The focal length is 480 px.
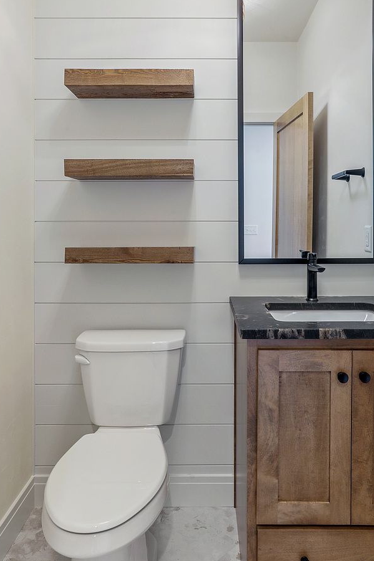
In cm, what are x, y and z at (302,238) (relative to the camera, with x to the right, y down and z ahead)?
(49, -18, 200)

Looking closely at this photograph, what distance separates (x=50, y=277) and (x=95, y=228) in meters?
0.28

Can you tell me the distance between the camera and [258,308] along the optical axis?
1.78 meters

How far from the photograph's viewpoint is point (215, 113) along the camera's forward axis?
6.43ft

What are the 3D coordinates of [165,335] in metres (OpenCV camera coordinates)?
(-0.08, 0.21, 1.92)

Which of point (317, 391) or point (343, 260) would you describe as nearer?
point (317, 391)

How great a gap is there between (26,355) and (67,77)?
113 cm

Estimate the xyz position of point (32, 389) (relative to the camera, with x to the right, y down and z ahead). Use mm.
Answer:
(-655, 456, 2117)

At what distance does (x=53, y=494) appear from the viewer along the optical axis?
4.65ft

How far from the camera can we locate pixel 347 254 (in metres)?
1.99

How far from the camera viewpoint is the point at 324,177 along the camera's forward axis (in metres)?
1.95

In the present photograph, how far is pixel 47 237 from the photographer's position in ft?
6.71

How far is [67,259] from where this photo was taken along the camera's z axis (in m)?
1.93

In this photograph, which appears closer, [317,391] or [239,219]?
[317,391]

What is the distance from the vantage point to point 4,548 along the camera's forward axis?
72.8 inches

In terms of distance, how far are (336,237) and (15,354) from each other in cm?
138

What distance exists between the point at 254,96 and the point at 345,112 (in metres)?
0.38

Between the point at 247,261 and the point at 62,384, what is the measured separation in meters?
0.95

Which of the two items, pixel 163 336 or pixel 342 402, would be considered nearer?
pixel 342 402

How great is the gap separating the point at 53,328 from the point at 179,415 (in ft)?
2.15

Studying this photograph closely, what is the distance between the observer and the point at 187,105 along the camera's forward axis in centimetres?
196
